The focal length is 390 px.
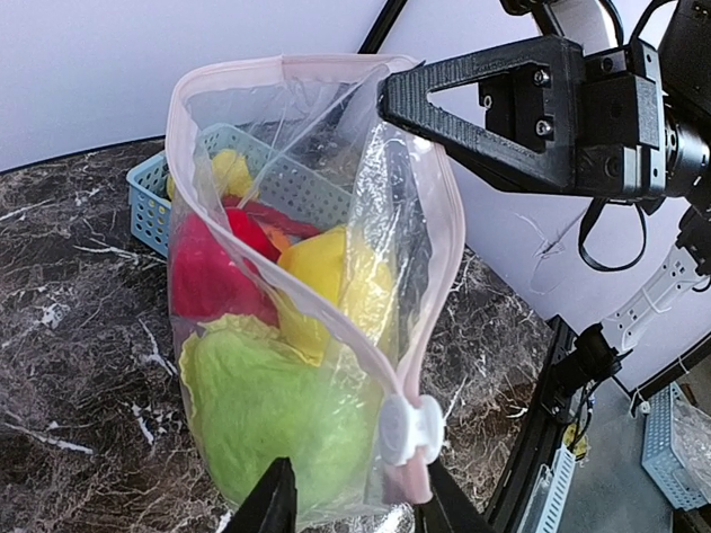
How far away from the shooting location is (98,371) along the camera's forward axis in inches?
11.36

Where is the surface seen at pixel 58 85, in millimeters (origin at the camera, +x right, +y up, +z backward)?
(-390, 240, -364)

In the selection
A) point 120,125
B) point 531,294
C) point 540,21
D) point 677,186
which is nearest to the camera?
point 540,21

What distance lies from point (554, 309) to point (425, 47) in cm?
65.1

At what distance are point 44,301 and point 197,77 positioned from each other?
0.984ft

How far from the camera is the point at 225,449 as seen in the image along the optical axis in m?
0.135

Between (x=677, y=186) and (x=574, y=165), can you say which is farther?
(x=677, y=186)

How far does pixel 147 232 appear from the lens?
0.391 m

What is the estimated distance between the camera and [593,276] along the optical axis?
0.715 metres

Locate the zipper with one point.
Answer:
(290,65)

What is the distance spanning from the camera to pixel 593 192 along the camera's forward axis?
4.97 inches

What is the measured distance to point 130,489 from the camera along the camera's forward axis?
0.780 feet

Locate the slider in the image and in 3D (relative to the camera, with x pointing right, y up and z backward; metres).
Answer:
[411,428], at (0.012, -0.033, -0.074)

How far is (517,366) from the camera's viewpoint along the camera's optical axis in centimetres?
58.9

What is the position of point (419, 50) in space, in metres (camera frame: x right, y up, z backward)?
(0.146, 0.484, -0.768)

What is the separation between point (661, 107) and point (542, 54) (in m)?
0.052

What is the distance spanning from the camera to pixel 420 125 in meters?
0.130

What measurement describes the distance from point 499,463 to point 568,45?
1.552 ft

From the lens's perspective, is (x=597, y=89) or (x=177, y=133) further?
(x=177, y=133)
